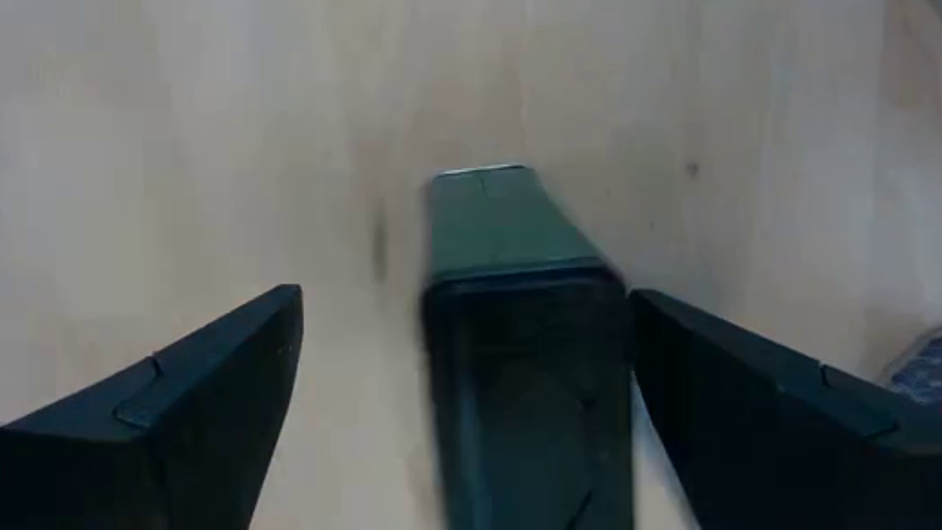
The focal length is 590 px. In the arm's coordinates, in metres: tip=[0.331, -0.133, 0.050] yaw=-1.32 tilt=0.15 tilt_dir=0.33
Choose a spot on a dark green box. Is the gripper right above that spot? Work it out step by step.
Dark green box: at (521, 350)
Spot straight below the gripper: (462, 312)
Error right in the picture ≈ 0.006 m
Error up in the picture ≈ 0.005 m (measured in the arm's xy plane; from this camera angle, the point appears below the landing spot)
Picture right, in the arm's axes = (cos(yaw), sin(yaw)) = (cos(-1.32), sin(-1.32)) = (0.248, -0.969)
Picture up, in the arm's axes = (-sin(yaw), cos(yaw)) = (0.969, 0.248)
Move = error right · picture right + error up · picture up = 0.006 · (0.248, -0.969) + 0.005 · (0.969, 0.248) = (0.006, -0.005) m
Goal = tip + move = (0.331, -0.133) + (0.006, -0.005) = (0.337, -0.138) m
Length of the move = √(0.006² + (-0.005)²) = 0.008 m
Lined up (within 0.02 m)? 0.008 < 0.02, so yes
